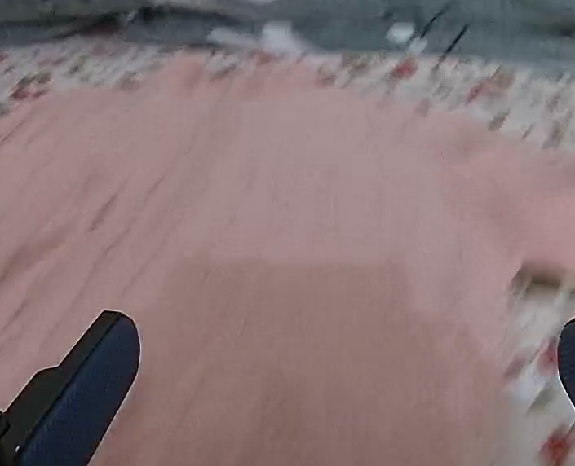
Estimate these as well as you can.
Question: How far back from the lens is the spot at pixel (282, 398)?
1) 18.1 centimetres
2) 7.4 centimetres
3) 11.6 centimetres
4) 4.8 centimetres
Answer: 1

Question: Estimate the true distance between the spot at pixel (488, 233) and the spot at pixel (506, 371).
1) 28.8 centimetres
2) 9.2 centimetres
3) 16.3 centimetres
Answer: 2

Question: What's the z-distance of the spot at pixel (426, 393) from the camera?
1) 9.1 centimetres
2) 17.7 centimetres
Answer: 2

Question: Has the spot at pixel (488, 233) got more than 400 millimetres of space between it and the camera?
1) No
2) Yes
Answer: 1

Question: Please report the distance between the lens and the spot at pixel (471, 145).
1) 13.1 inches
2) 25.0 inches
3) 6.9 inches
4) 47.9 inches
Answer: 1

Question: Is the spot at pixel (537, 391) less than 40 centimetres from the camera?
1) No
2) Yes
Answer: 2

